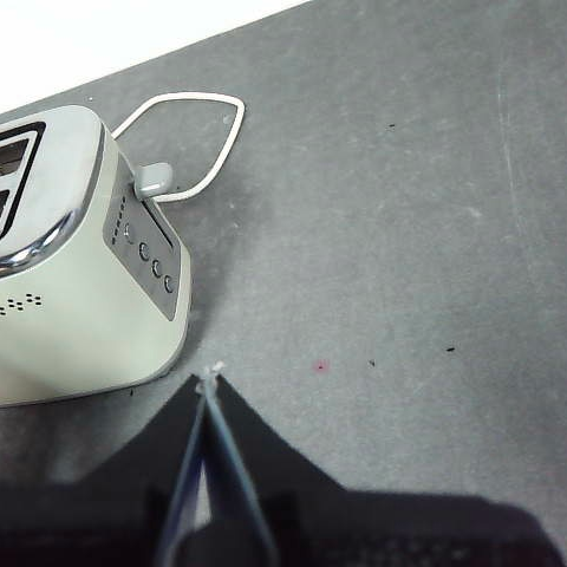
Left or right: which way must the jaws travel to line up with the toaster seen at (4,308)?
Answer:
left
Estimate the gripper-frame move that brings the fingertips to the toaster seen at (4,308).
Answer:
Left 13.2 cm, down 6.5 cm, forward 19.2 cm
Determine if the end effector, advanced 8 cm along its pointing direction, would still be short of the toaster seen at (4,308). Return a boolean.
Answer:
True
